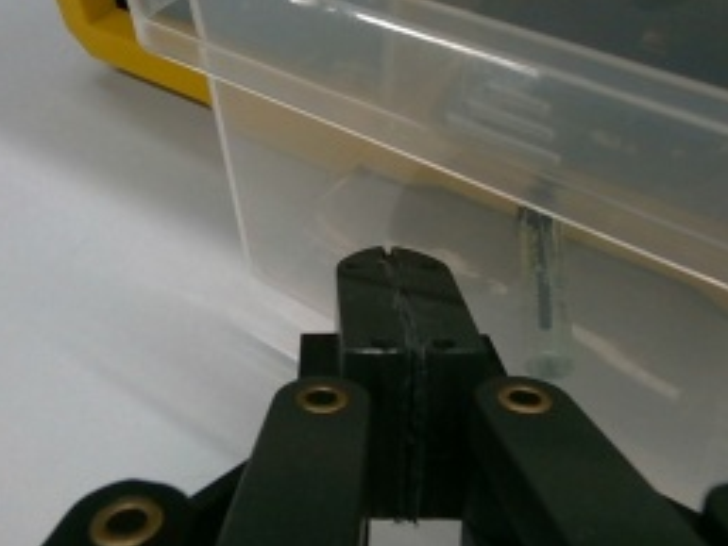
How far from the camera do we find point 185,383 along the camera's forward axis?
0.509ft

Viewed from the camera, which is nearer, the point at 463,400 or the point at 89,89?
the point at 463,400

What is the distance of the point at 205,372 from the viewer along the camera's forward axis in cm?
15.7

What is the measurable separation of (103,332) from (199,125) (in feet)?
0.296

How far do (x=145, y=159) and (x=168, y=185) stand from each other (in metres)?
0.017

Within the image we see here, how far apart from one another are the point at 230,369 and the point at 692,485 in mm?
106

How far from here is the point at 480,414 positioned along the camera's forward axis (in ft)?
0.228

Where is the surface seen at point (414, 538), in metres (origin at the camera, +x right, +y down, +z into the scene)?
(0.010, 0.055, 0.128)

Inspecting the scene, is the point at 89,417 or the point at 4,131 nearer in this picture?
the point at 89,417

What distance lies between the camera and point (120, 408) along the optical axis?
0.150 meters

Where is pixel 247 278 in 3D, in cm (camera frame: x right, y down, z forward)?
(-3.4, 0.2, 17.6)

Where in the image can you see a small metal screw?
(539, 275)

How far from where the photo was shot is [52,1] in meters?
0.280

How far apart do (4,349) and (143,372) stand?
40mm

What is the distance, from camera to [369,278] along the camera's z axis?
0.321ft

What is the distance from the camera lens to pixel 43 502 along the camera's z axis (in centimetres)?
13.6

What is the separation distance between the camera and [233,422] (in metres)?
0.149

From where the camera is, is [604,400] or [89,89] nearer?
[604,400]
